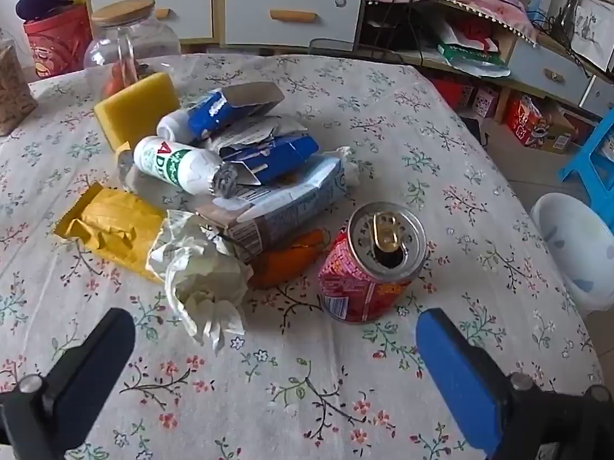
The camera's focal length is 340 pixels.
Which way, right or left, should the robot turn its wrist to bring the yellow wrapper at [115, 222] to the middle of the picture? left
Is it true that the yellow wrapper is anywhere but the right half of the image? yes
